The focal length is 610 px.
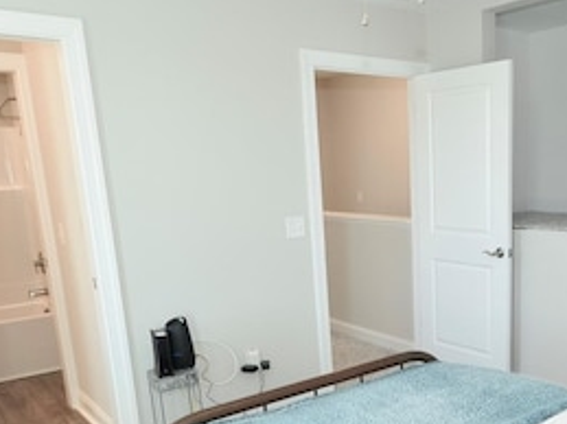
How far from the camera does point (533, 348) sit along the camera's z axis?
3.48m

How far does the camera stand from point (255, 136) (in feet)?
11.7

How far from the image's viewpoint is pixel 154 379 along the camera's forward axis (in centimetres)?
323

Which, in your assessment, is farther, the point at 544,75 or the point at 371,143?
the point at 371,143

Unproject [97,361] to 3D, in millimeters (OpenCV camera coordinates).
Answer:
(-985, 843, 3508)

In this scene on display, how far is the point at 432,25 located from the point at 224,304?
225cm

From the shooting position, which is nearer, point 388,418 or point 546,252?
point 388,418

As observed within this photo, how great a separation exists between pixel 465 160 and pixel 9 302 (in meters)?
3.73

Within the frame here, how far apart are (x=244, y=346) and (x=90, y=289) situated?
86 cm

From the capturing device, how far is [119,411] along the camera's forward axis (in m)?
3.23

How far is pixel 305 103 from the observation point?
12.1ft

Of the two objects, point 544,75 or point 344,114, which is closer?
point 544,75

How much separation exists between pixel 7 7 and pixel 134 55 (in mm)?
520

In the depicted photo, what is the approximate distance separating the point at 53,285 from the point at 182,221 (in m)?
1.19

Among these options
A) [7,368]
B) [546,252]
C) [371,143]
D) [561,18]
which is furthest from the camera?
[371,143]

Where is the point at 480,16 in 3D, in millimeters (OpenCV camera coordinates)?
(1216, -1177, 3715)

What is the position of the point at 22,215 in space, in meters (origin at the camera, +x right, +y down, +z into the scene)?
(-1.98, 0.08, 5.35)

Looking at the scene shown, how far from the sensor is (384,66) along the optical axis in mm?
3950

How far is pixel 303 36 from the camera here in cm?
369

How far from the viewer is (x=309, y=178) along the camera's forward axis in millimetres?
3716

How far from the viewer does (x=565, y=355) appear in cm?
327

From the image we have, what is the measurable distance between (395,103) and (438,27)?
157 cm

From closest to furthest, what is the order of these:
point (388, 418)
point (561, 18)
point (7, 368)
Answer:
point (388, 418), point (561, 18), point (7, 368)
